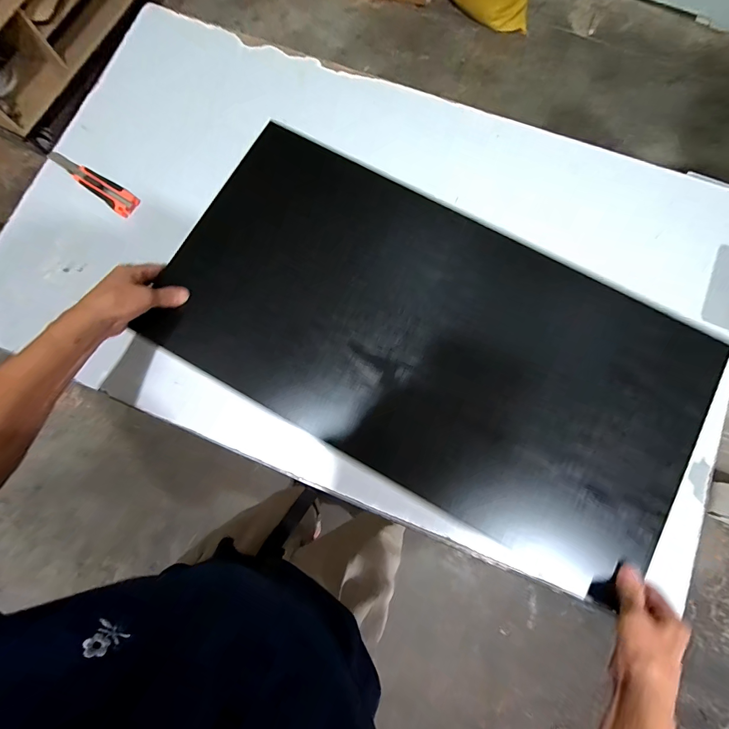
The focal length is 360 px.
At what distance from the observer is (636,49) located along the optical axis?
185.8cm

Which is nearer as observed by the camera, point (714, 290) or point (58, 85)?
point (714, 290)

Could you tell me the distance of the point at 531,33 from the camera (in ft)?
6.567

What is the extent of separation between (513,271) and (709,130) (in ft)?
7.778

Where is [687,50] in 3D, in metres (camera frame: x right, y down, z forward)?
(1.574, -1.532, 1.766)

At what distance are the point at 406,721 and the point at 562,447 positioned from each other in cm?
164.0

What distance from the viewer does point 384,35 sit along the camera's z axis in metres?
1.924

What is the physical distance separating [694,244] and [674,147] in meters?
2.122

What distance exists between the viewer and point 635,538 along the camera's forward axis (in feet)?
1.490

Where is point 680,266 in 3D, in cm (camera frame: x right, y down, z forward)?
(53.4, -16.6, 61.2)

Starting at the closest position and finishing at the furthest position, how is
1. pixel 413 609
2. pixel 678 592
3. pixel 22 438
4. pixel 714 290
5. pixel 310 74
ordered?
1. pixel 22 438
2. pixel 678 592
3. pixel 714 290
4. pixel 310 74
5. pixel 413 609

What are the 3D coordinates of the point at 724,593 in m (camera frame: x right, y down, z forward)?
(1.458, 0.926, 1.467)

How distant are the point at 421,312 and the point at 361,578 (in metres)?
0.470

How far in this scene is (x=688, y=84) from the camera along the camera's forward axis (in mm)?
1844

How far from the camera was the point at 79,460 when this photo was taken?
154.7 cm

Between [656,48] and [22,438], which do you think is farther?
[656,48]

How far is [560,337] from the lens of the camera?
1.728 feet

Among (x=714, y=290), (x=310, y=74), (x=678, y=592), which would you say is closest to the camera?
(x=678, y=592)

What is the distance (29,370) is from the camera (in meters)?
0.389

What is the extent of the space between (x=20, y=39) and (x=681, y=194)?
7.513ft

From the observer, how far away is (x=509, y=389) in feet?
1.796

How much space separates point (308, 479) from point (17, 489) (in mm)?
1689

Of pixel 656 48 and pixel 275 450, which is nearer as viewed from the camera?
pixel 275 450
